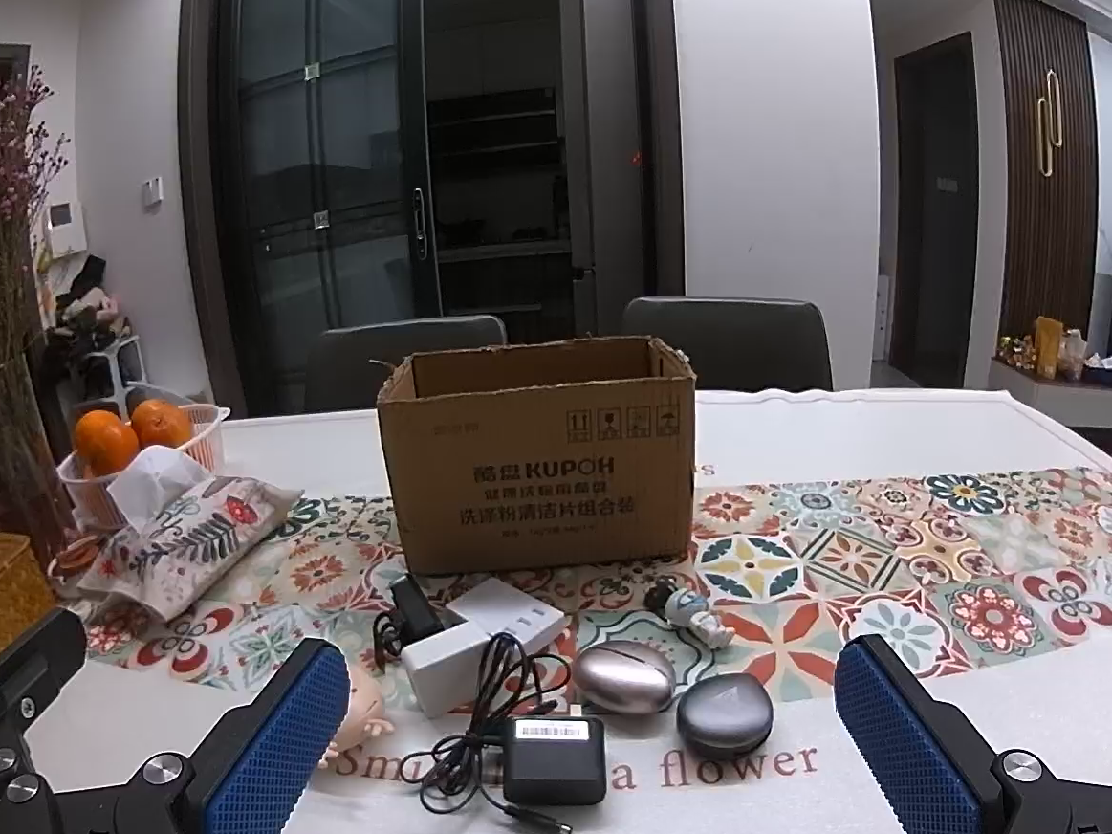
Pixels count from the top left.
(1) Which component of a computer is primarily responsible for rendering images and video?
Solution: The graphics processing unit
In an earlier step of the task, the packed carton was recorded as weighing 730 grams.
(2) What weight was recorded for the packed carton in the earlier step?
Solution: The recorded weight was 730 grams.
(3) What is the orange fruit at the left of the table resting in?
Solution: The orange fruit is resting in a plastic basket.
(4) For my lab report, what is the width of the brown cardboard box located at (x=543, y=455)? Round it.
Solution: 23cm
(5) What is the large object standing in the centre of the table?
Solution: It is an open brown cardboard box with printed text on its front.
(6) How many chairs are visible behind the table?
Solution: There are two chairs visible behind the table.
